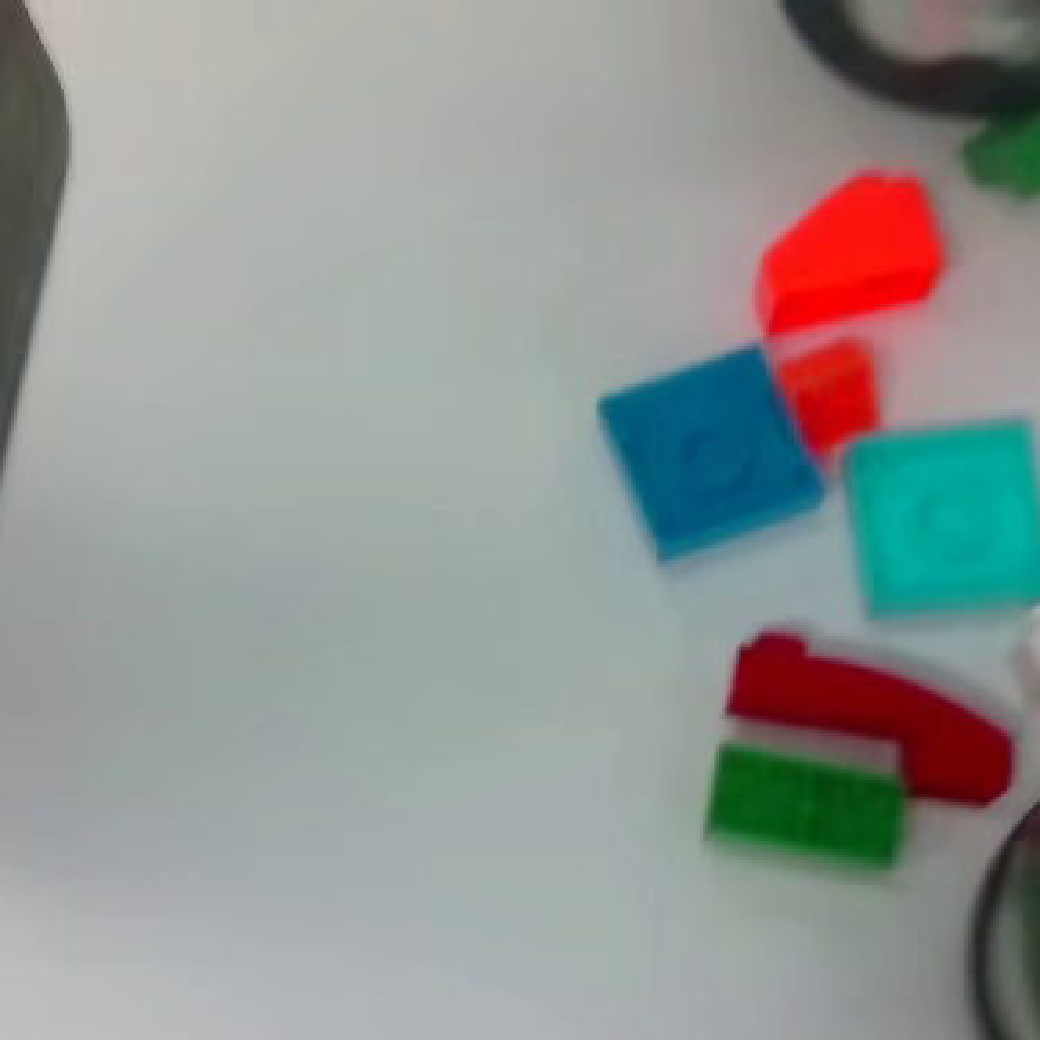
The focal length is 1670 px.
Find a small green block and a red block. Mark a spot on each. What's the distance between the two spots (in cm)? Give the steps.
Small green block: at (773, 800), depth ≈ 29.0 cm
Red block: at (864, 250), depth ≈ 31.3 cm
Gap across the image ≈ 10.3 cm
Depth gap = 31.3 - 29.0 = 2.3 cm
Distance = √(gap across the image² + depth gap²) = √(10.3² + 2.3²) = 10.6 cm
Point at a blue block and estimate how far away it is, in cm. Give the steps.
Position in the image: (703, 441)
Edge pixels: (680, 371), (744, 530)
Apparent span = √((744 - 680)² + (530 - 371)²) = 171 px
Physical span ≈ 3.3 cm
Depth = focal length · physical span / apparent span = 1670 · 3.3 / 171 = 32.2 cm
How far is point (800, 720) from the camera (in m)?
0.30
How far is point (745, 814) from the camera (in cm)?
29.0
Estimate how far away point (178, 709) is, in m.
0.31
